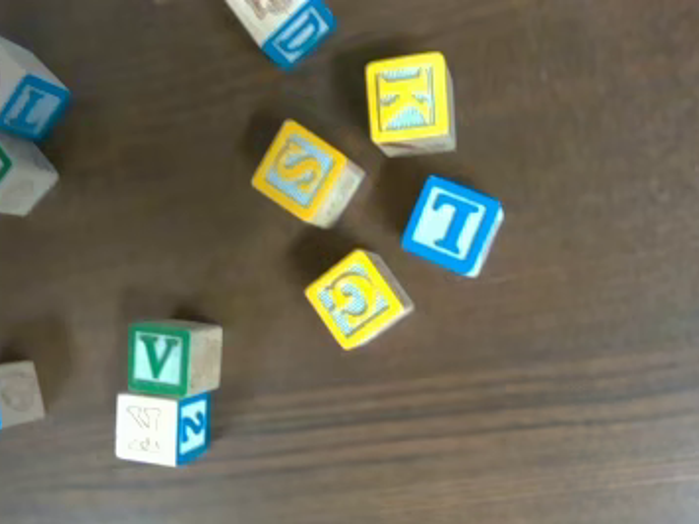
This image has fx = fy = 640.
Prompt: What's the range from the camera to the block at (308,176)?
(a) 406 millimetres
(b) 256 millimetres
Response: b

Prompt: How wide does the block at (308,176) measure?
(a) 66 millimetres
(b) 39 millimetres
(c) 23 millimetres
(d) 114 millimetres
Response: b

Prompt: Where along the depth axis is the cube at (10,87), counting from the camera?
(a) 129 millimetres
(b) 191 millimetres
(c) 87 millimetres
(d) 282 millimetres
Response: d

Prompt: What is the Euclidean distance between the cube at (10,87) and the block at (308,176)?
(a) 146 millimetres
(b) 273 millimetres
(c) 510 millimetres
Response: a

